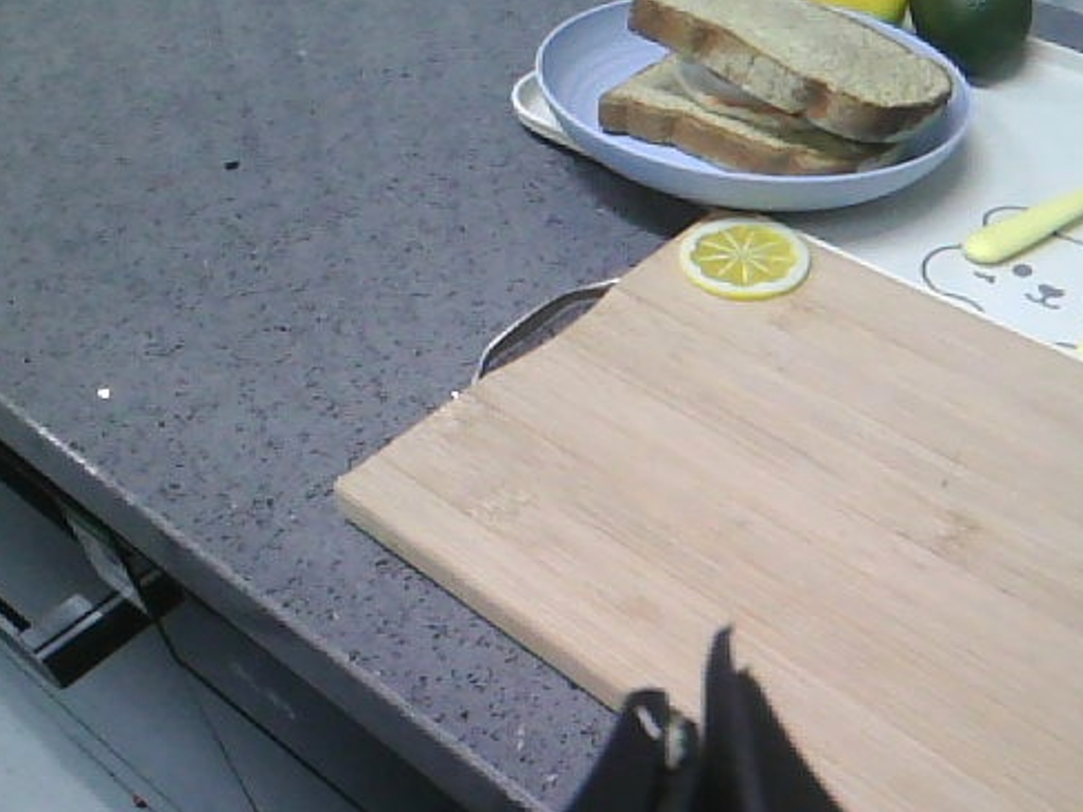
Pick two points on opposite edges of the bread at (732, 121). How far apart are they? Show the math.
Physical size: about 13.6 cm
Opposite edges: (619, 86), (873, 166)
Size in the image = sqrt((873 - 619)^2 + (166 - 86)^2) = 266 px
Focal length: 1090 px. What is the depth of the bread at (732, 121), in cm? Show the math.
Depth = focal length * physical size / size in the image = 1090 * 13.6 / 266 = 55.7 cm
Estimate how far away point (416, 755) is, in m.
0.357
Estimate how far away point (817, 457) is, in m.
0.406
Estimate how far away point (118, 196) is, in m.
0.536
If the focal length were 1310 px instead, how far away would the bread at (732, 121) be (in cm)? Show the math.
Depth = focal length * physical size / size in the image = 1310 * 13.6 / 266 = 67.0 cm
